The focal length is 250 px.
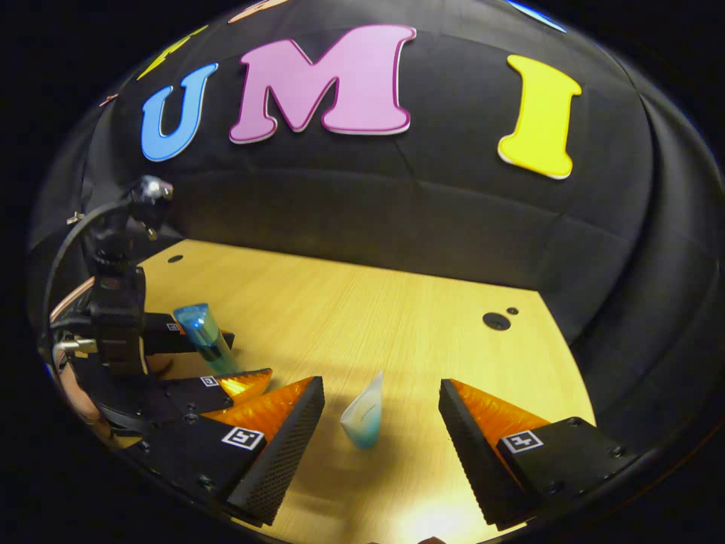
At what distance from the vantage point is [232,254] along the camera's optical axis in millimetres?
573

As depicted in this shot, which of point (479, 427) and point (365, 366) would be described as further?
point (365, 366)

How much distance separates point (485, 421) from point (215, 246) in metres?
0.747

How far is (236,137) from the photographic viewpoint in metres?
0.366

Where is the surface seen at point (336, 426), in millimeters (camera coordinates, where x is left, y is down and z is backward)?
(34, 198, -221)

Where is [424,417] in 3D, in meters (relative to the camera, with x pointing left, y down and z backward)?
(-0.070, 0.195, -0.230)

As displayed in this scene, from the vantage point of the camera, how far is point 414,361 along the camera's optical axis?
1.012 ft

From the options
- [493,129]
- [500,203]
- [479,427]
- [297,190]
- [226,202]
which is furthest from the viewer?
[226,202]

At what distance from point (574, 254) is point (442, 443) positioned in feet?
1.597

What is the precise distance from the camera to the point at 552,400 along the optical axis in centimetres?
21.6

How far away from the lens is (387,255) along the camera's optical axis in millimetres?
500

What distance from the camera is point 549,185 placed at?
312 millimetres

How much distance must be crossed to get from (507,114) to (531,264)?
347 mm

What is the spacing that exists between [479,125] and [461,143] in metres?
0.051

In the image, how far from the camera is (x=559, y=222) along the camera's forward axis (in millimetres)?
345

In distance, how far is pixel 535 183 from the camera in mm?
320

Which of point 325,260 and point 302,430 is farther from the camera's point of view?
point 325,260

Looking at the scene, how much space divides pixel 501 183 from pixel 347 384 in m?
0.429

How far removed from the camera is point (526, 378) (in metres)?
0.262

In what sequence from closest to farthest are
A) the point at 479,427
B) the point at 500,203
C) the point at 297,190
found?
the point at 479,427 < the point at 500,203 < the point at 297,190

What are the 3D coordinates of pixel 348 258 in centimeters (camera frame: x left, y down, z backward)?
(3.1, -3.3, -53.1)

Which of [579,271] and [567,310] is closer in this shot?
[579,271]

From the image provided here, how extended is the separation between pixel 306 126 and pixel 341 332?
1.312 feet
